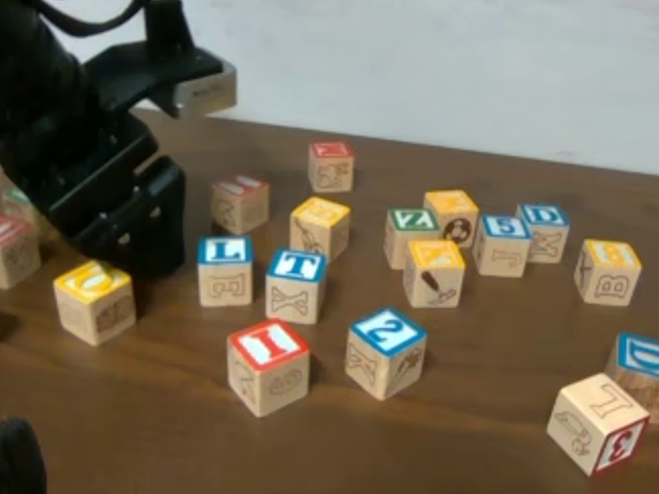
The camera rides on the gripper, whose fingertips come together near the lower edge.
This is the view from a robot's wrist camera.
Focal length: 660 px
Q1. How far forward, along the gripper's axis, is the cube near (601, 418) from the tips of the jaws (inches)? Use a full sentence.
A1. The cube near (601, 418) lies ahead of the gripper tips, along the gripper axis, by 6.5 inches.

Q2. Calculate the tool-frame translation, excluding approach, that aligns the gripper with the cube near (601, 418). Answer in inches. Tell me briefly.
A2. The gripper should go 4.1 inches right and 4.9 inches down.

